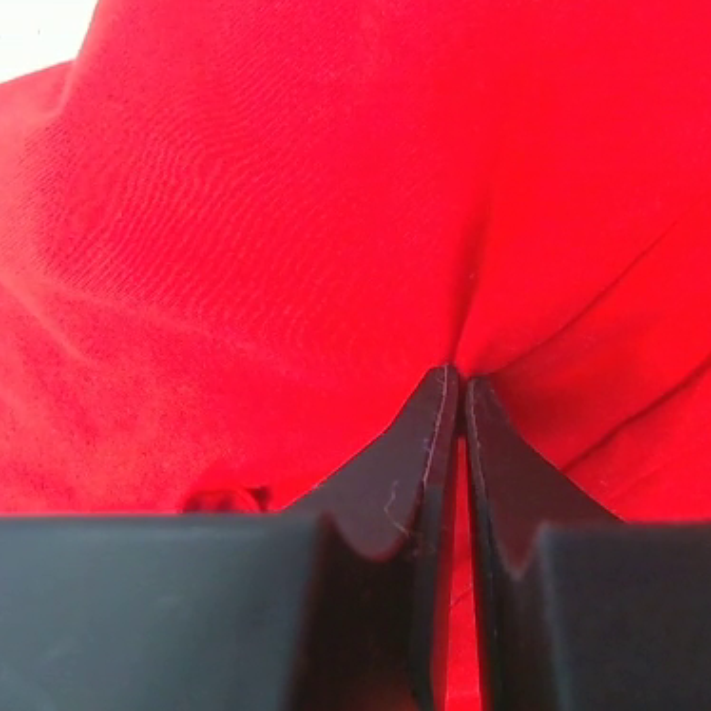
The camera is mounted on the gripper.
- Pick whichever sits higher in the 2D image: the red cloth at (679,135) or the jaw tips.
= the red cloth at (679,135)
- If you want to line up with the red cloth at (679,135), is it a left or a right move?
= right
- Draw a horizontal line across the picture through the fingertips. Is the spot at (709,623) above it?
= no
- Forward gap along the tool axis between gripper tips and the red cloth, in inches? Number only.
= 0.6
